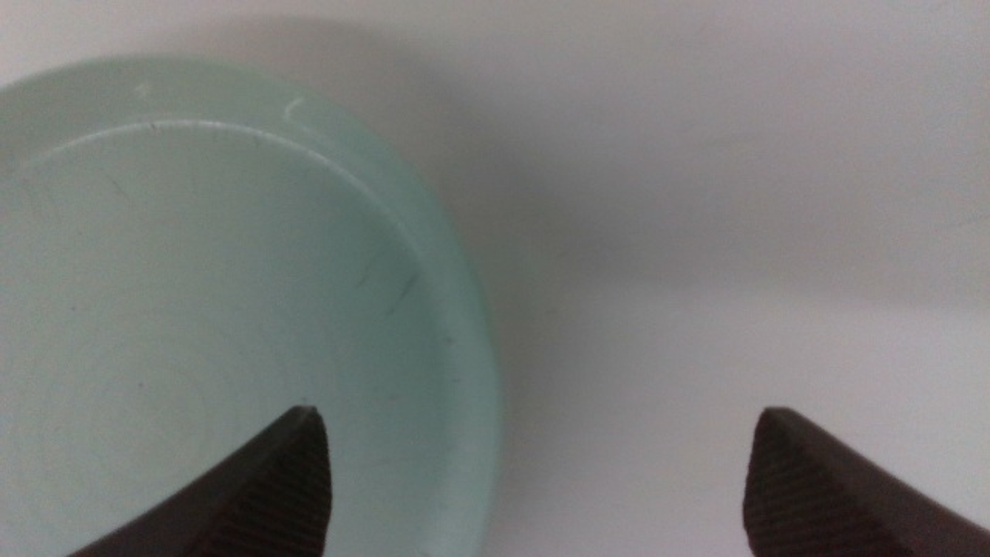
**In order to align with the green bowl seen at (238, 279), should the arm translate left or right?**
Left

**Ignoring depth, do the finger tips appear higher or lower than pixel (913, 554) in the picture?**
Higher

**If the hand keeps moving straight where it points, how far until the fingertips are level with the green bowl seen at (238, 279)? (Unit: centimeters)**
8.4 cm

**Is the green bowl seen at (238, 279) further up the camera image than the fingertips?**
Yes

